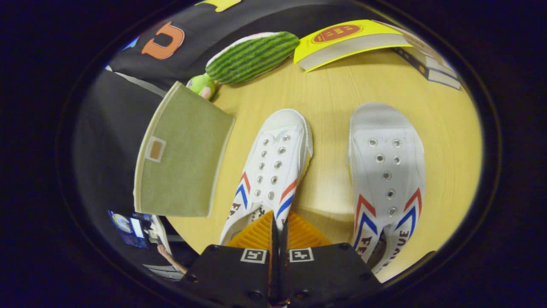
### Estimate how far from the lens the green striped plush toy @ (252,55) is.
23 cm.

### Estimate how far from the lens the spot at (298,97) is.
22 cm.

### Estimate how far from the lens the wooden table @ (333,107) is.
18 cm.

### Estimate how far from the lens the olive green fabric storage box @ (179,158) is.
20 cm.

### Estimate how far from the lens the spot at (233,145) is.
27 cm.

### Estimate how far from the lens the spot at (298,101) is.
22 cm.

